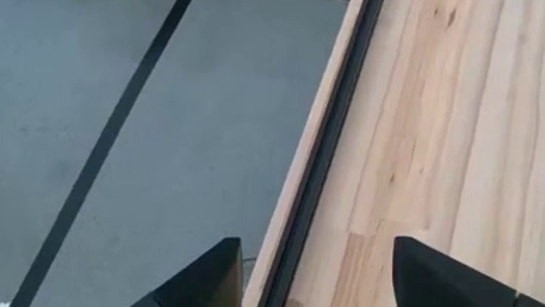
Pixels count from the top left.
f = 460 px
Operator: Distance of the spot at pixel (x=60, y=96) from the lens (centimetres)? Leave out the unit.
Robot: 185.8
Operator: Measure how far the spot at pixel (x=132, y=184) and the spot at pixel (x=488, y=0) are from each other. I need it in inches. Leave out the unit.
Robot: 51.1
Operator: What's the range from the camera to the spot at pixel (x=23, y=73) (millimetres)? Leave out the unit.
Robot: 1978
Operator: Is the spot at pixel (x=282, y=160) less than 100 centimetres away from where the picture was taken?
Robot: no
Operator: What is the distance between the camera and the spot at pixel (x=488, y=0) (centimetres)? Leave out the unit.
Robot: 53.1
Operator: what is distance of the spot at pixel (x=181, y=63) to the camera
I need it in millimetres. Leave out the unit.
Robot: 1793
